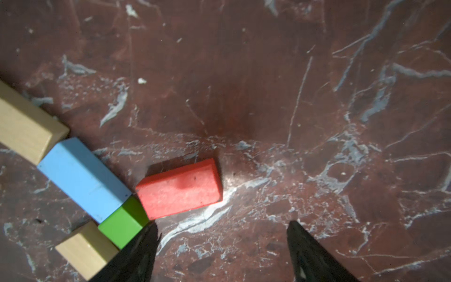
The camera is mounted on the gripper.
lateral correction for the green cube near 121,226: left
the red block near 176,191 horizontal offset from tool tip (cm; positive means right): -3.5
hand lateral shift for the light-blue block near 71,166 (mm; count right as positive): -111
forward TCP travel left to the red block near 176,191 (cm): 2.7
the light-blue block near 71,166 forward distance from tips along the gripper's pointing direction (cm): 3.1
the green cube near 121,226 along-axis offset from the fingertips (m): 0.021
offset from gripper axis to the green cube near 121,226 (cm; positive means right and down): (-8.2, 2.8)
